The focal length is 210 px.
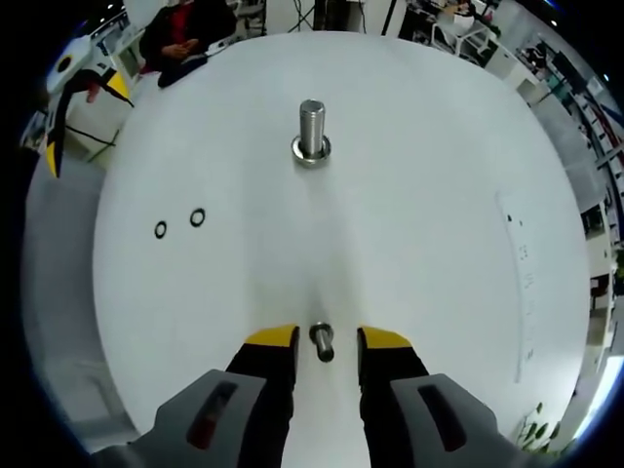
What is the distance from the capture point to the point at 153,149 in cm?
19.2

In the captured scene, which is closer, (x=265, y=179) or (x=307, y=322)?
(x=307, y=322)

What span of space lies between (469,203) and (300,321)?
8.64 inches

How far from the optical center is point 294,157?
19.1 centimetres

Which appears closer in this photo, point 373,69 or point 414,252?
point 414,252

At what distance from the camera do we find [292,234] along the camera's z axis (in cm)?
17.3

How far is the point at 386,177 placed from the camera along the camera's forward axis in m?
0.19

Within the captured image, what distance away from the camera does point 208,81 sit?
226 mm

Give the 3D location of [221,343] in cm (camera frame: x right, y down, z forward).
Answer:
(-8.4, 9.0, 14.7)

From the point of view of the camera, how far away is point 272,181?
18.4 cm

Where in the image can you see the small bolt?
(322, 340)

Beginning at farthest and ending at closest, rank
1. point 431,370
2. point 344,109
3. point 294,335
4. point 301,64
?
1. point 301,64
2. point 344,109
3. point 431,370
4. point 294,335

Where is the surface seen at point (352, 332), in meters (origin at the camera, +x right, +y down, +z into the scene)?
(0.027, 0.077, 0.156)

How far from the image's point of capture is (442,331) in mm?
157

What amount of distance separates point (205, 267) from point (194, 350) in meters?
0.08

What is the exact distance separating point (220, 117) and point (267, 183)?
0.13m

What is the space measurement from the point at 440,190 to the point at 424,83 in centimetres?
22.8

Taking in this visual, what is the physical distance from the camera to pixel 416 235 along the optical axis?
0.18 meters
